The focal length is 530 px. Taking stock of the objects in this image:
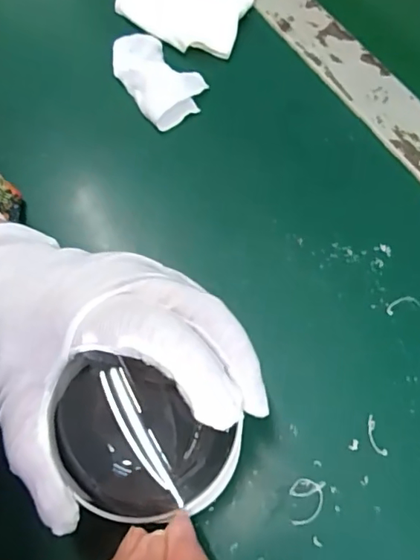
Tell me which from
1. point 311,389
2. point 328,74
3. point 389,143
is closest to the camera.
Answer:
point 311,389

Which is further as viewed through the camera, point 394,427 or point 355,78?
point 355,78

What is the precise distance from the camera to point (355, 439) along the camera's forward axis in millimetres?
249

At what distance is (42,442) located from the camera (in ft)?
0.677

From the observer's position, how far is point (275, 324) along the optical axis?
0.282m

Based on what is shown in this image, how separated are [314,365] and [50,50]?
0.525 metres

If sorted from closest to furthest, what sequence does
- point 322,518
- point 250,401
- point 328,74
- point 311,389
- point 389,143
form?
1. point 250,401
2. point 322,518
3. point 311,389
4. point 389,143
5. point 328,74

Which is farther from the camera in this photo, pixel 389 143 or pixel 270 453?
pixel 389 143

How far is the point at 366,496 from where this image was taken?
0.783 feet

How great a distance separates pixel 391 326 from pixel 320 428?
6.7cm

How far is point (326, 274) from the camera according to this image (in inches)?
11.53

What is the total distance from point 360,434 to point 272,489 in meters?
0.049

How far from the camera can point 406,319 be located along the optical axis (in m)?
0.276

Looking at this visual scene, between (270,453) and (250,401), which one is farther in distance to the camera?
(270,453)

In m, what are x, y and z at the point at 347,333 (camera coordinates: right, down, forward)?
(0.072, 0.028, 0.276)

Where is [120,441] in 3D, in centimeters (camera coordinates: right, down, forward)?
(-3.4, 6.1, 20.3)

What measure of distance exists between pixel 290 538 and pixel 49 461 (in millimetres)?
111

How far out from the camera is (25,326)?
0.210m

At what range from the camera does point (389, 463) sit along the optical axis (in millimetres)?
243

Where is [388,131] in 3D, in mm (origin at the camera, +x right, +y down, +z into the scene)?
(114, -95, 335)

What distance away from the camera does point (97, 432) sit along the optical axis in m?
0.204

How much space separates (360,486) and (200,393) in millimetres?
106

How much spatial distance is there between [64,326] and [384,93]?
0.880 feet
